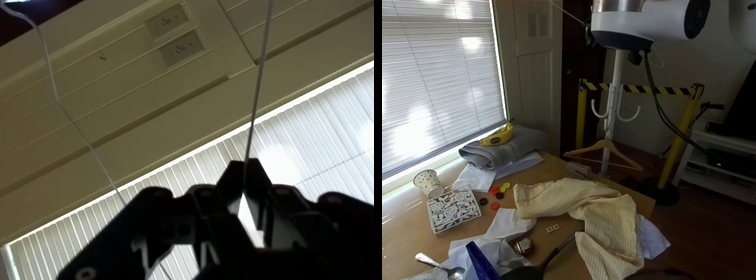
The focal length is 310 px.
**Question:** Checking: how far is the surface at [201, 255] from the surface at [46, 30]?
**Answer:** Approx. 102.7 cm

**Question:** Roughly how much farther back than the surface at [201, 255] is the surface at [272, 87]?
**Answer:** Approx. 68.4 cm

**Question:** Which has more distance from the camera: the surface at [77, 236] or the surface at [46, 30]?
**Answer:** The surface at [46, 30]

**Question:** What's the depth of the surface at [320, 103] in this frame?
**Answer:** Approx. 79.7 cm

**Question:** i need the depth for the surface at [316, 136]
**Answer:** Approx. 78.2 cm

